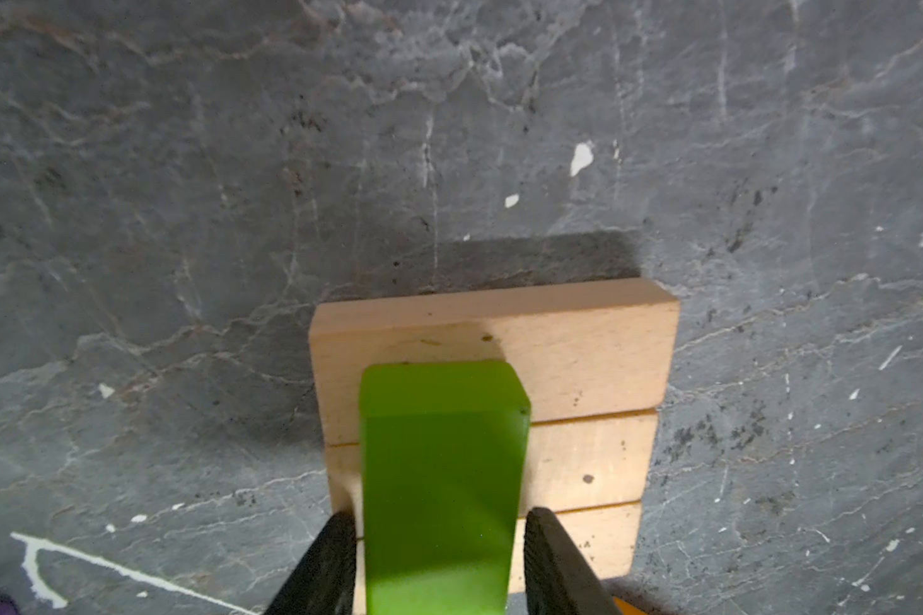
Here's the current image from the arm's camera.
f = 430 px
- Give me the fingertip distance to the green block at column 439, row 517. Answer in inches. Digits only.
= 0.8
